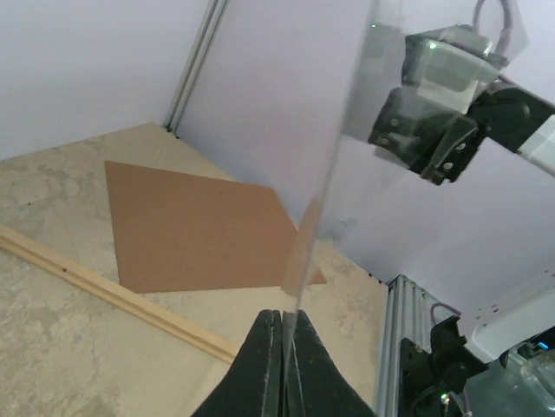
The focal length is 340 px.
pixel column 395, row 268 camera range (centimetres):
88.7
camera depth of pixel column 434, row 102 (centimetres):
31.4
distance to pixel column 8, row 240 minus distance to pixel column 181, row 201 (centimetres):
-24.4
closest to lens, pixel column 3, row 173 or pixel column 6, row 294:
pixel column 6, row 294
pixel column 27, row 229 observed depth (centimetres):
46.3
